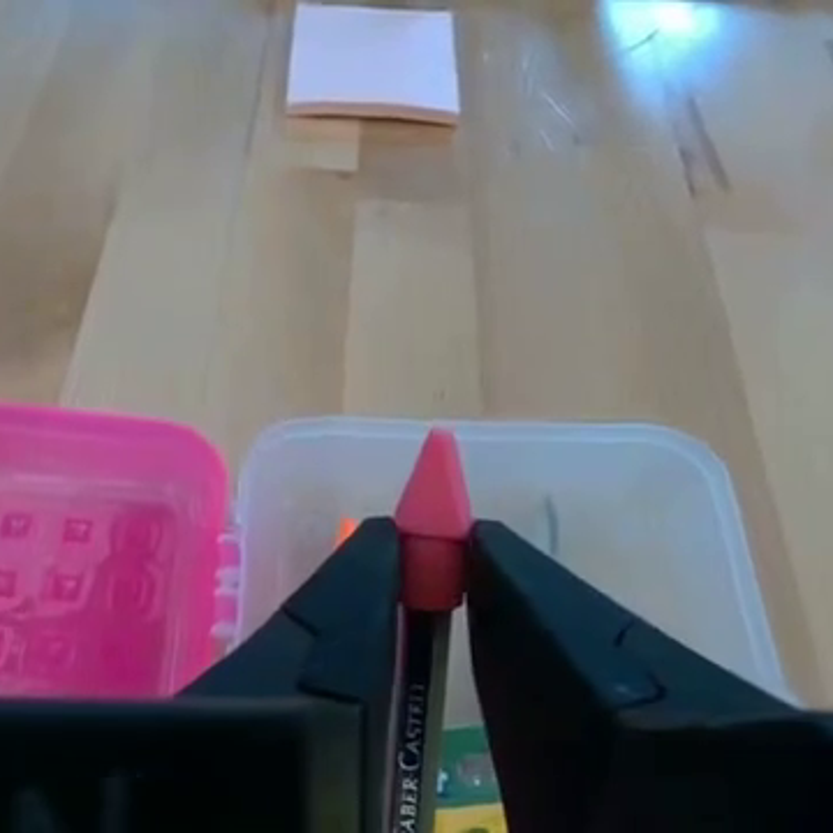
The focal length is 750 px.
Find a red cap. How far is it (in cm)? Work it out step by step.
Location: (429, 491)
Opposite edges: (433, 429), (433, 609)
Span in pixels = 609 - 429 = 180 px
True span ~ 2.6 cm
Depth = focal length * true span / span in pixels = 750 * 2.6 / 180 = 10.8 cm
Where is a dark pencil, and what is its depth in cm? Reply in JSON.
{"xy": [422, 697], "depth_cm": 9.9}
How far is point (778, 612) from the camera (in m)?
0.226
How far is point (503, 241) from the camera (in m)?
0.297
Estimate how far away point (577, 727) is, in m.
0.063
